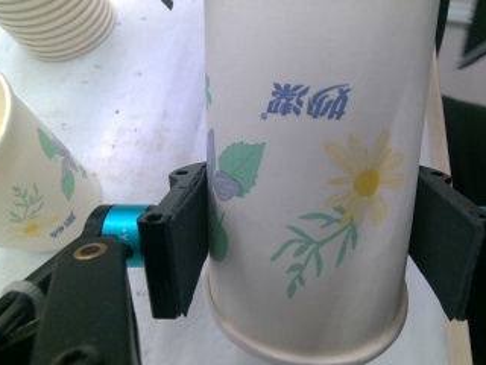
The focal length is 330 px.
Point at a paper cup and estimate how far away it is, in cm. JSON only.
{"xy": [318, 64], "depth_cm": 6.1}
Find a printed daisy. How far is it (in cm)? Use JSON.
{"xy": [369, 166], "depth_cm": 6.9}
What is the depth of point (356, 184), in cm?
7.0
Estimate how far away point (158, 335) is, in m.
0.162
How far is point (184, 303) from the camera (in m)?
0.079
